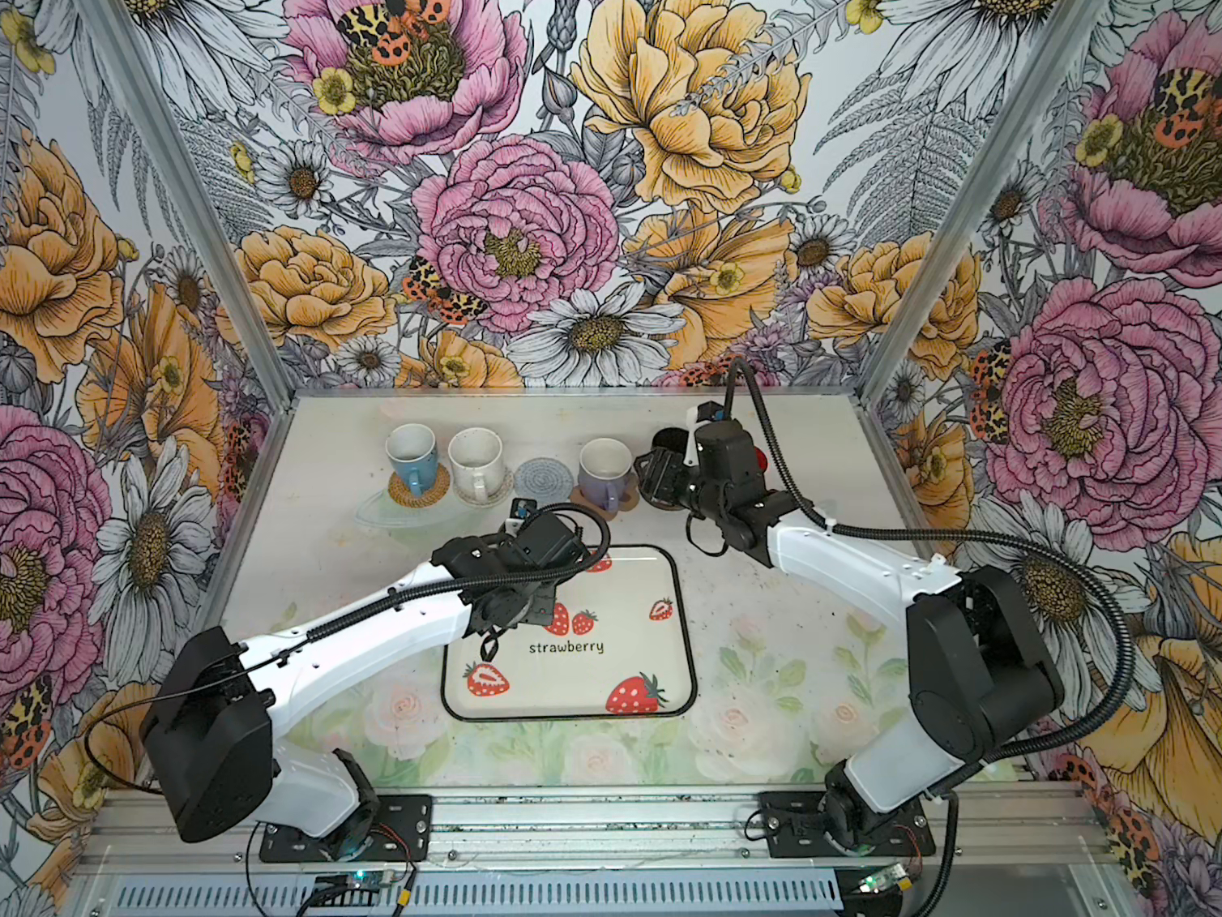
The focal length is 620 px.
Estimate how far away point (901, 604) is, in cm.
50.6
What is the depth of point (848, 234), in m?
1.032
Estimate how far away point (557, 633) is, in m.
0.917
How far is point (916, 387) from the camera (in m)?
1.140
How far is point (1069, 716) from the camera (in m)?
0.801
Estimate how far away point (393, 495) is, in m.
1.078
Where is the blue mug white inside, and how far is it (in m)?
(411, 448), 1.059 m
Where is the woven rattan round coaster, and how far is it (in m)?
(431, 497), 1.077 m
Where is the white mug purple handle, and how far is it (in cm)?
(604, 464), 108.5 cm
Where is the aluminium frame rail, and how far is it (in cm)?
(1053, 825), 76.7 cm
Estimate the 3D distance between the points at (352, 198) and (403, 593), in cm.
72.7
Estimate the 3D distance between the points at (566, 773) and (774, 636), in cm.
37.5
